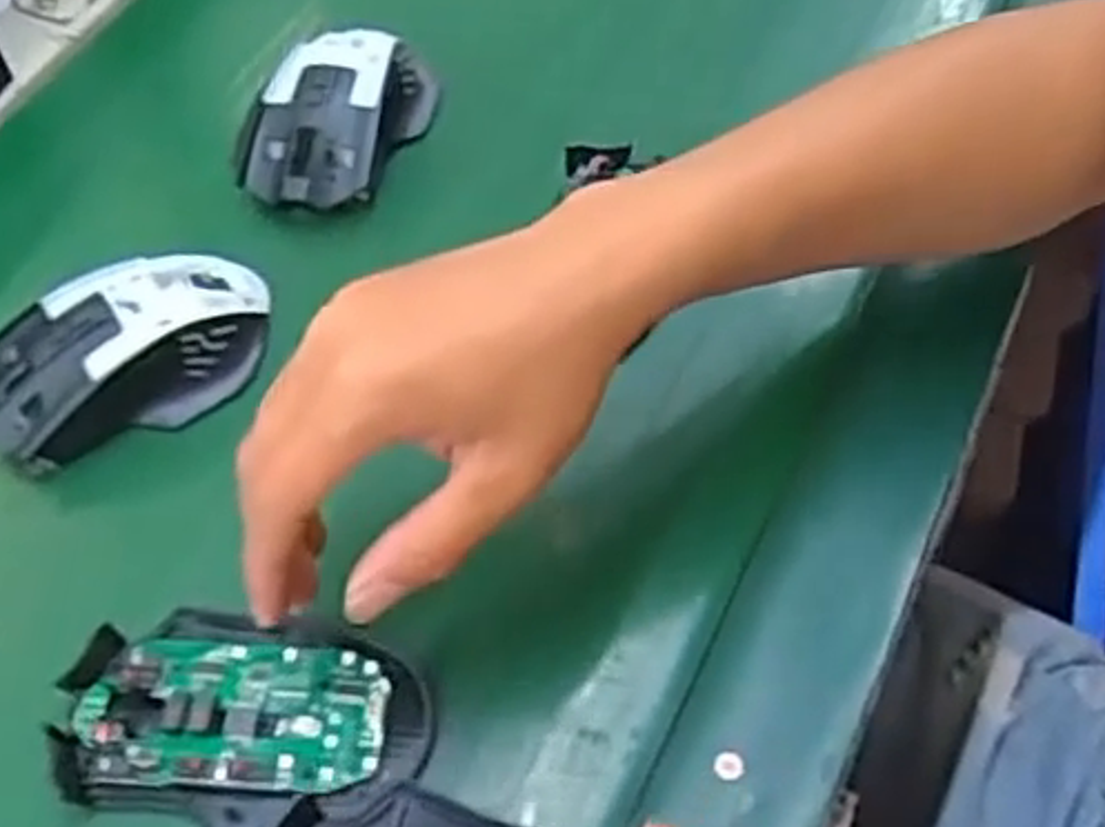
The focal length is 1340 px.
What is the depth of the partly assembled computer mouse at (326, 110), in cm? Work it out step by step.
Opposite edges: (245, 122), (433, 121)
Real size ≈ 8.3 cm
Size in pixels = √((433 − 245)² + (122 − 121)²) = 188 px
Depth = focal length × real size / size in pixels = 1340 × 8.3 / 188 = 59.2 cm
